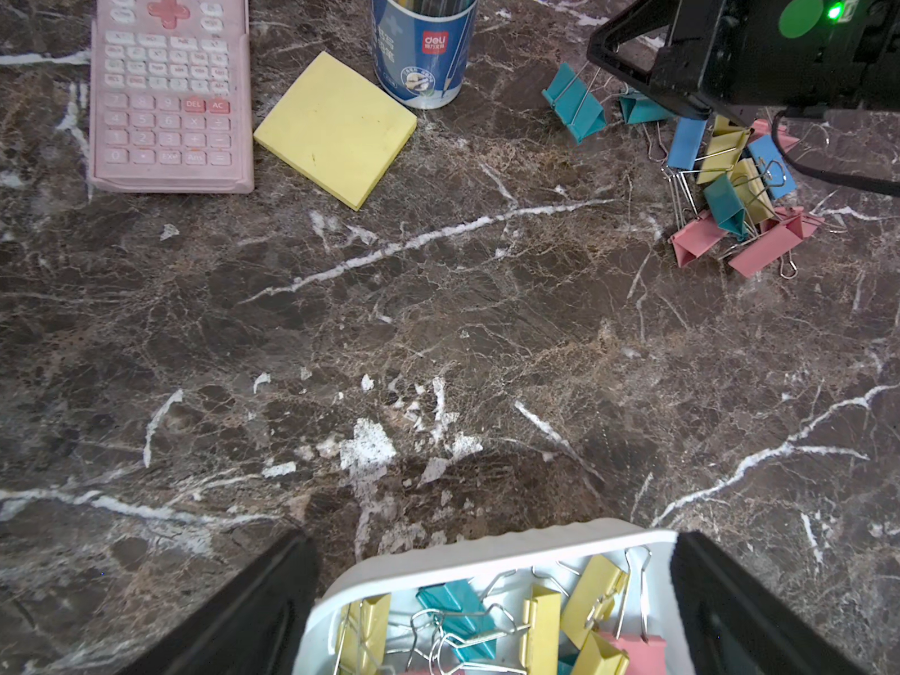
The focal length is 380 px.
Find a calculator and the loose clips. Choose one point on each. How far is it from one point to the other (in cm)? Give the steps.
Calculator: at (167, 93), depth: about 22.6 cm
Loose clips: at (732, 193), depth: about 30.1 cm
Gap in the image plane: about 38.6 cm
Depth gap = 30.1 - 22.6 = 7.5 cm
Total distance = sqrt(gap in the image plane^2 + depth gap^2) = sqrt(38.6^2 + 7.5^2) = 39.3 cm
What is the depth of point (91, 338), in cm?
21.4
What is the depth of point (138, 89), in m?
0.222
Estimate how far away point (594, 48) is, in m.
0.254
